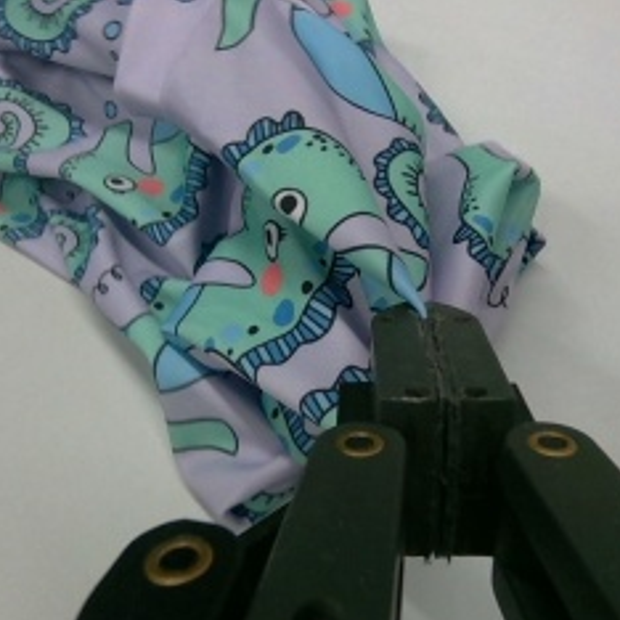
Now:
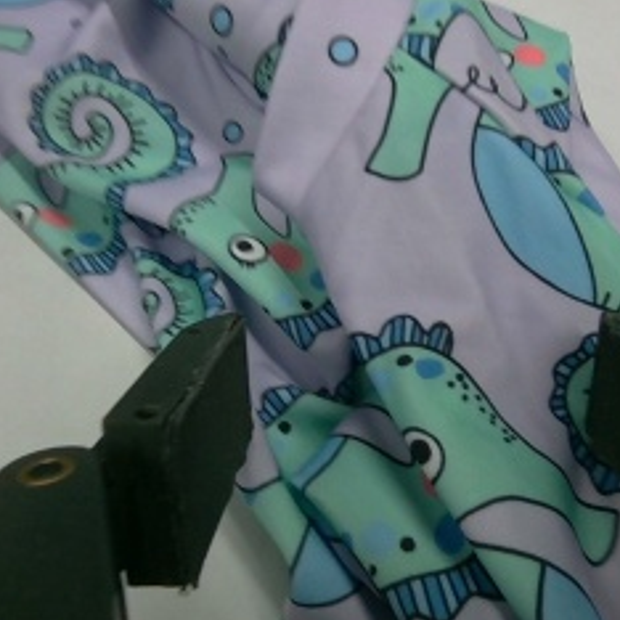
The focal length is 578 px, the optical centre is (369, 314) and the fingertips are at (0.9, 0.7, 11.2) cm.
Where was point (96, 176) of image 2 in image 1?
[9, 154]
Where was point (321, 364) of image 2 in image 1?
[179, 253]
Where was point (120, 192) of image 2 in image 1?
[24, 158]
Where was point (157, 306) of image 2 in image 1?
[64, 241]
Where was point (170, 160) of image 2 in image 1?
[67, 137]
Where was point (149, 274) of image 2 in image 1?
[58, 223]
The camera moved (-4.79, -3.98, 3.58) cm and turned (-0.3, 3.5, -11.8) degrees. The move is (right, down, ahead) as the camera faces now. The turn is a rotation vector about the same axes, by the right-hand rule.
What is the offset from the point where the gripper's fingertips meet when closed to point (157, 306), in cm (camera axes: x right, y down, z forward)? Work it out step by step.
In image 1: (64, 241)
Lens distortion: small
Corrected for the turn = (64, 241) rotated by (0.3, -3.5, 11.8) degrees = (40, 169)
Parallax in y = 169 − 306 = -137 px
Pixels from centre = 169 − 314 = -145 px
Depth = (focal length × move down − pixels from centre × move ahead) ÷ parallax = (578 × (-3.98) − (-145) × 3.58) ÷ (-137) = (-2300.44 − (-519.1)) ÷ (-137) = -1781.34 ÷ (-137) = 13.0 cm
Right of the camera = (x − centre x) × depth ÷ focal length = (157 − 369) × 13.0 ÷ 578 = -4.8 cm
Down from the camera = (y − centre y) × depth ÷ focal length = (306 − 314) × 13.0 ÷ 578 = -0.2 cm
Offset = (right, down, depth) − fingertips = (-4.8, -0.2, 13.0) − (0.9, 0.7, 11.2) = (-5.7, -0.9, 1.8) cm
Between the fingers? no
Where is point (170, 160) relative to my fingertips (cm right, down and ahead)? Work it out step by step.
In image 1: (67, 137)
Lens distortion: small
Corrected for the turn = (67, 137) rotated by (0.3, -3.5, 11.8) degrees = (65, 64)
Parallax in x = 65 − 170 = -105 px
Pixels from centre = 65 − 369 = -304 px
Depth = (focal length × move right − pixels from centre × move ahead) ÷ parallax = (578 × (-4.79) − (-304) × 3.58) ÷ (-105) = (-2768.62 − (-1088.32)) ÷ (-105) = -1680.3 ÷ (-105) = 16.0 cm
Right of the camera = (x − centre x) × depth ÷ focal length = (170 − 369) × 16.0 ÷ 578 = -5.5 cm
Down from the camera = (y − centre y) × depth ÷ focal length = (160 − 314) × 16.0 ÷ 578 = -4.3 cm
Offset = (right, down, depth) − fingertips = (-5.5, -4.3, 16.0) − (0.9, 0.7, 11.2) = (-6.4, -5.0, 4.8) cm
Between the fingers? no
